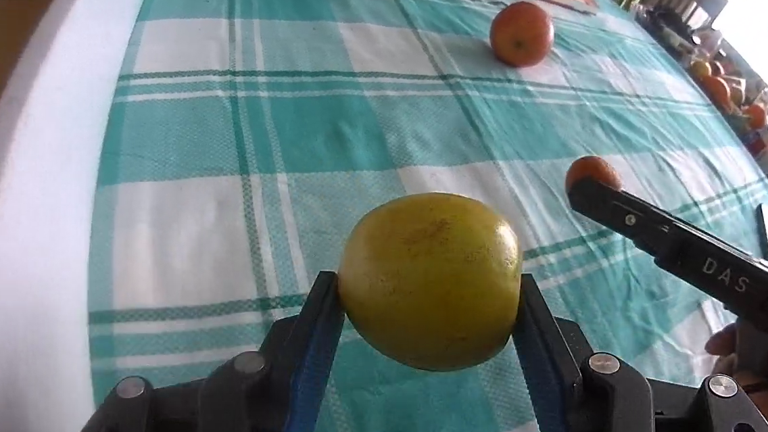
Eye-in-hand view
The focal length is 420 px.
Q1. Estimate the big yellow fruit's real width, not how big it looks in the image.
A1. 46 mm

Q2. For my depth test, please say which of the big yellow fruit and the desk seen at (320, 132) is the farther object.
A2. the desk

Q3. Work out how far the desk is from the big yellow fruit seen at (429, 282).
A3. 196 mm

